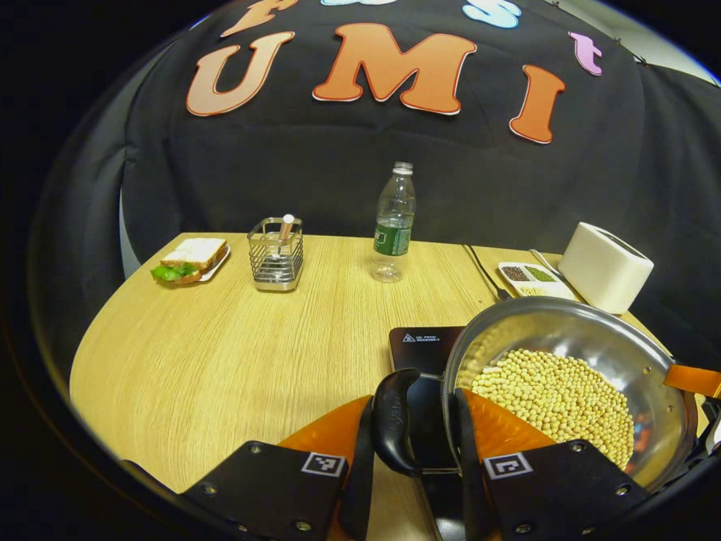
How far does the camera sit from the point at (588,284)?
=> Around 378 millimeters
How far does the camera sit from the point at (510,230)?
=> Around 663 millimeters
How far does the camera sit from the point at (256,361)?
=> Around 277 millimeters
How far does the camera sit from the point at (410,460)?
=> Around 82 millimeters
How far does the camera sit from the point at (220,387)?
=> Around 232 millimeters
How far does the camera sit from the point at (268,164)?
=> Around 592 millimeters
